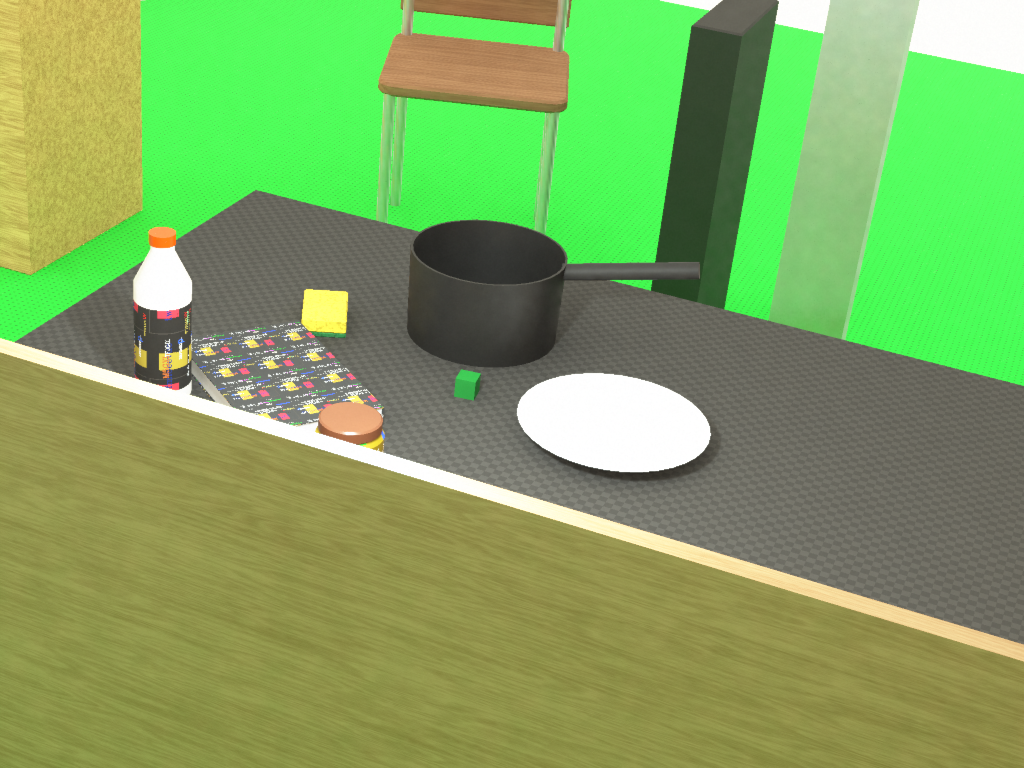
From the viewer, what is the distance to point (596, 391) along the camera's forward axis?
200.0 cm

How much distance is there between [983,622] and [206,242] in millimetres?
1184

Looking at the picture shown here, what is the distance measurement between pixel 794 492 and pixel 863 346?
0.42 m

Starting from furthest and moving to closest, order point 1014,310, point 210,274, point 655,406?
point 1014,310, point 210,274, point 655,406

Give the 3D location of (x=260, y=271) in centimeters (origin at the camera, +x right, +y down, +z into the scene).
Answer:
(-34.2, -15.3, 222.7)

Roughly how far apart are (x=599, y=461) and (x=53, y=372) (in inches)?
27.53

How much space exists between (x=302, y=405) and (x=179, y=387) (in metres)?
0.15

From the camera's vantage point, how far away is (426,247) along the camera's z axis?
2133 mm

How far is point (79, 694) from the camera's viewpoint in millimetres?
1508

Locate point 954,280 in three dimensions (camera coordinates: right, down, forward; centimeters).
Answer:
(114.4, -26.7, 423.7)

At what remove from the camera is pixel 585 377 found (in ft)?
6.61

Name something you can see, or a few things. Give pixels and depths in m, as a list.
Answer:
- book (275, 374): 1.932 m
- block (467, 384): 1.963 m

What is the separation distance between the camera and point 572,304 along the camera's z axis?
223.2cm

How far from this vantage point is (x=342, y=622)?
4.424 ft

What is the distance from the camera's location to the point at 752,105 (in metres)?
3.56

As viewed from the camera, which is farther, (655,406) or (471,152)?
(471,152)

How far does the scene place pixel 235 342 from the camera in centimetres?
199.2

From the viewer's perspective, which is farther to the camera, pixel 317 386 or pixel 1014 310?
pixel 1014 310
